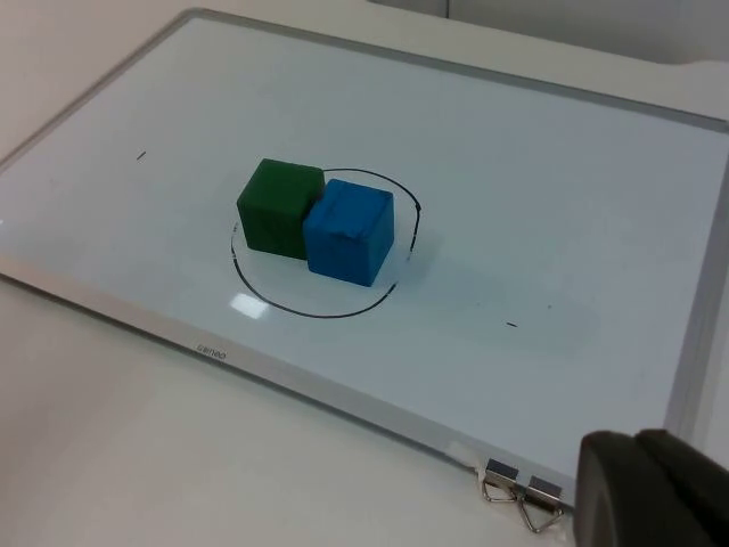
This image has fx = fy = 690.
For the green cube near (x=281, y=190), the width is 5.0 centimetres.
The Euclidean distance from the blue cube near (x=350, y=222) to the green cube near (x=281, y=190) measures 6.0 centimetres.
